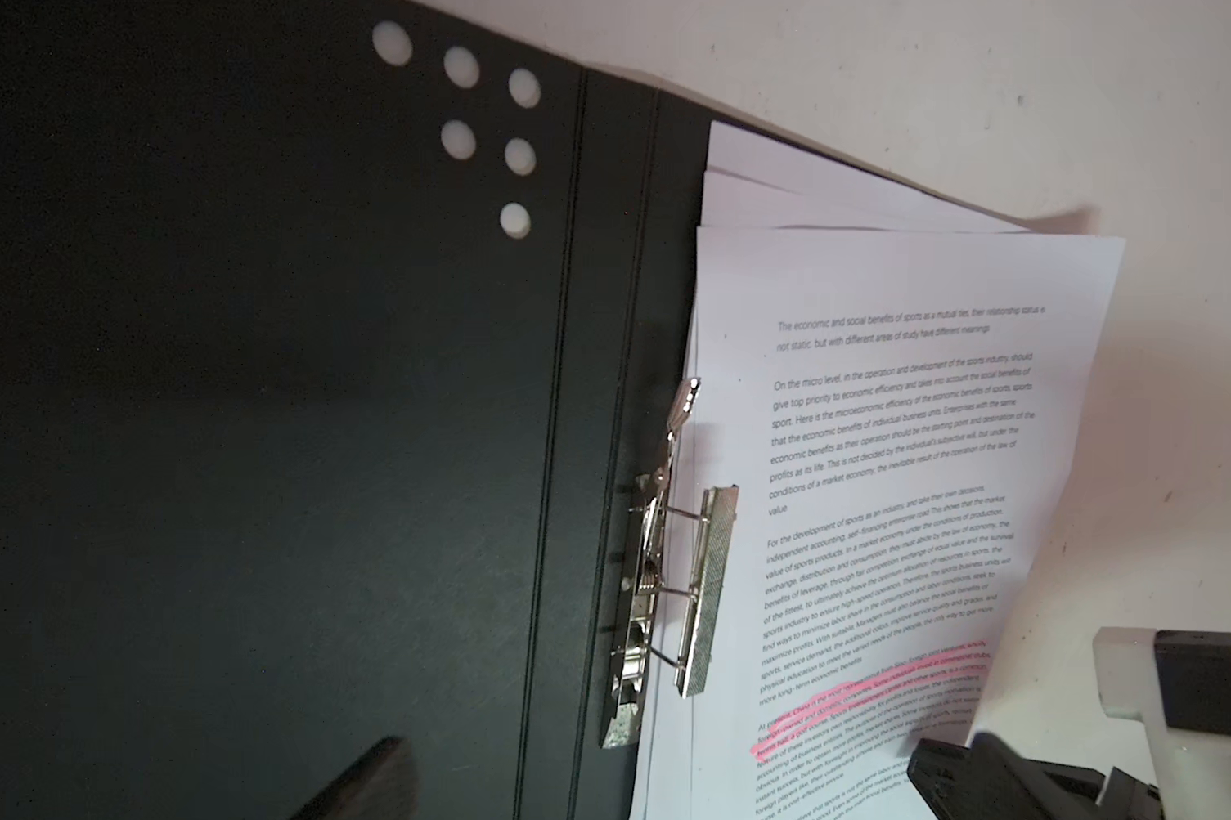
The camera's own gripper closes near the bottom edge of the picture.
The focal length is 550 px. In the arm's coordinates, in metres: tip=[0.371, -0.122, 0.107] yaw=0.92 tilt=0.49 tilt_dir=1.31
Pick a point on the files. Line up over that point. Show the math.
Files: at (865, 489)
Going straight down, the gripper lands at: (541, 552)
Error right in the picture ≈ 0.138 m
Error up in the picture ≈ -0.001 m
Picture right, in the arm's axes = (cos(yaw), sin(yaw)) = (cos(0.92), sin(0.92)) = (0.606, 0.796)
Picture up, in the arm's axes = (-sin(yaw), cos(yaw)) = (-0.796, 0.606)
Move = error right · picture right + error up · picture up = 0.138 · (0.606, 0.796) + (-0.001) · (-0.796, 0.606) = (0.084, 0.109) m
New position = tip + move = (0.371, -0.122) + (0.084, 0.109) = (0.455, -0.013) m
Length of the move = √(0.084² + 0.109²) = 0.138 m
Already lined up (within 0.02 m)? 0.138 ≥ 0.02, so no
